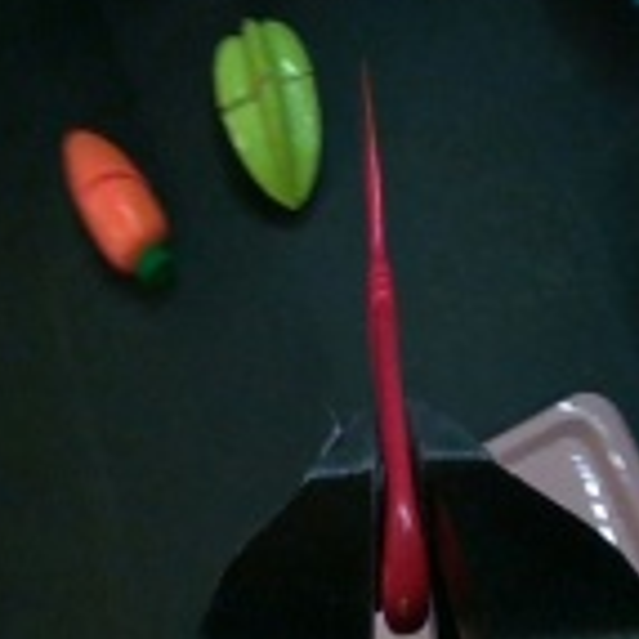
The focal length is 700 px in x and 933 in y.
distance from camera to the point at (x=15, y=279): 0.41 metres
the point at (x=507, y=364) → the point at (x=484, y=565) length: 0.30 metres
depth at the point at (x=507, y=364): 0.37 metres
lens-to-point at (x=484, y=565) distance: 0.08 metres
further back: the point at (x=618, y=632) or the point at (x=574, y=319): the point at (x=574, y=319)
